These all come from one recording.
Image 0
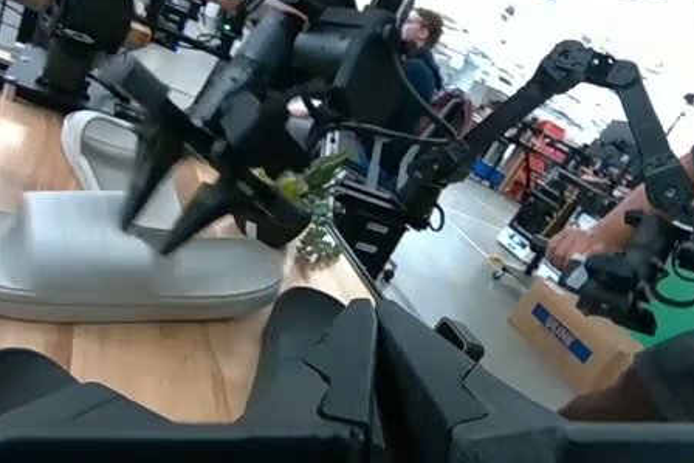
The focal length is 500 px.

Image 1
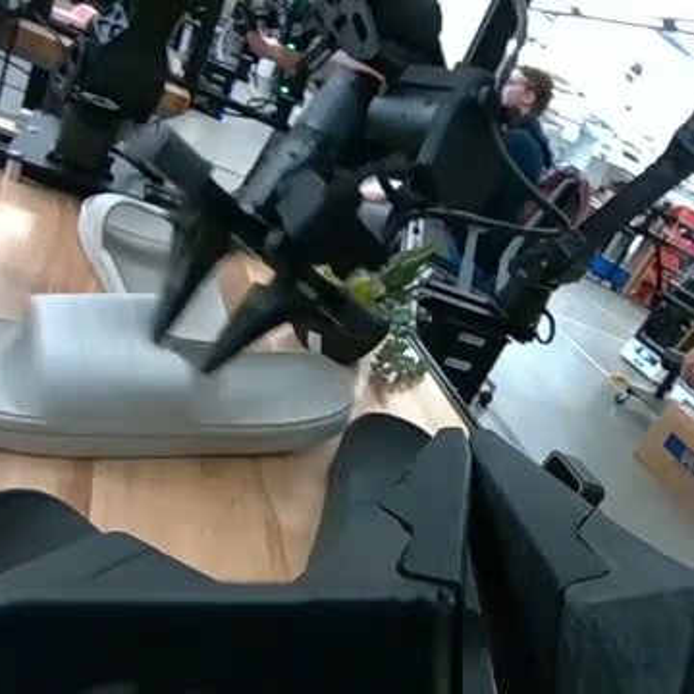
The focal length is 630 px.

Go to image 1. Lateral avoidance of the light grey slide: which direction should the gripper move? Right
